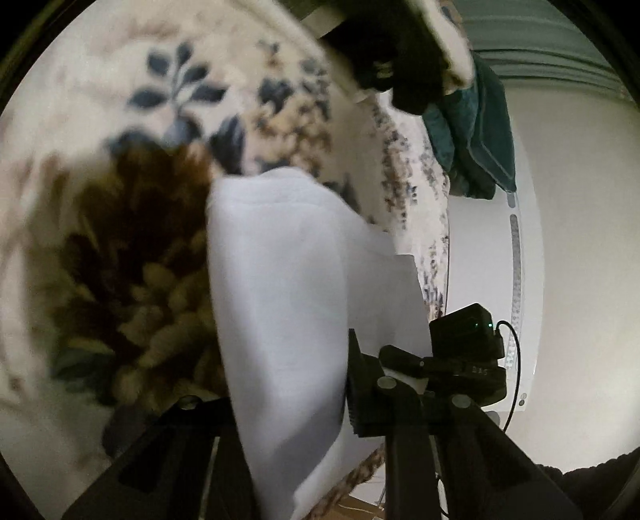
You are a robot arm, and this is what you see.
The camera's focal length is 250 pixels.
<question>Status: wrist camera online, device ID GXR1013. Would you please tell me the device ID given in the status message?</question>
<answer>The device ID is GXR1013.</answer>
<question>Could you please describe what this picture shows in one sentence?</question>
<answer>A wide-angle, sideways view shows black gripper parts by a white cloth lying on a cream fabric with a floral pattern, with a teal cloth and a pale wall further back.</answer>
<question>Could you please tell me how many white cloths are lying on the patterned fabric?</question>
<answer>Just one</answer>
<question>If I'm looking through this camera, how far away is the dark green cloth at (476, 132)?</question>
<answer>61.1 cm</answer>
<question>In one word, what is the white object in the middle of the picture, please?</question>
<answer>Cloth</answer>
